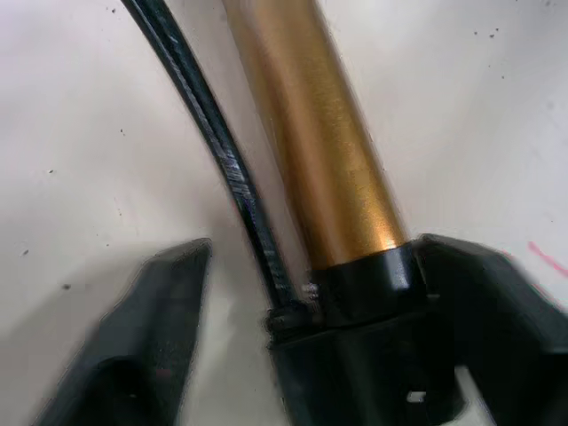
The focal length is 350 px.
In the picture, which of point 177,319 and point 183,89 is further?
point 183,89

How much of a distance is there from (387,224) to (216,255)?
0.051 metres

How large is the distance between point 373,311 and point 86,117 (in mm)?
107

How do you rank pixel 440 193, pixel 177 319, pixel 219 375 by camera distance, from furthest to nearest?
pixel 440 193
pixel 219 375
pixel 177 319

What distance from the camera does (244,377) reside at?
0.317 ft

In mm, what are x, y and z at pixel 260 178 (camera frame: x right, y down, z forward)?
(-8, -11, 113)

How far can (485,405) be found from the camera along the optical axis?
0.225 feet

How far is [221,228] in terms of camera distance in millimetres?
109

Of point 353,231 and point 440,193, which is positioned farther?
point 440,193

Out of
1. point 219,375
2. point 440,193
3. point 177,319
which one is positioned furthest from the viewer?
point 440,193

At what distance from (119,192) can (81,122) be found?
28 millimetres

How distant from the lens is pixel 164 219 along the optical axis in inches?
4.30

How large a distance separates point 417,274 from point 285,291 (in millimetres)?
34

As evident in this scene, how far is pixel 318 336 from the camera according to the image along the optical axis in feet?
0.270

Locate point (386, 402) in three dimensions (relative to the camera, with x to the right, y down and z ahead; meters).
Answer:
(0.023, 0.042, 0.077)

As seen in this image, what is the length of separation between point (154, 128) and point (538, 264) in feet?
0.464

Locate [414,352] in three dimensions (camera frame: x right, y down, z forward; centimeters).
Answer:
(2.9, 3.1, 7.8)

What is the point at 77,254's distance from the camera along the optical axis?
0.346 ft

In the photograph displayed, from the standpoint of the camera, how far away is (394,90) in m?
0.131

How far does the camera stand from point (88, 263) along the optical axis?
10.5 cm

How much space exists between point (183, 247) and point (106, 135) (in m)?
0.053

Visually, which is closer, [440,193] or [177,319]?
[177,319]

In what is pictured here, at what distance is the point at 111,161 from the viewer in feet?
0.367
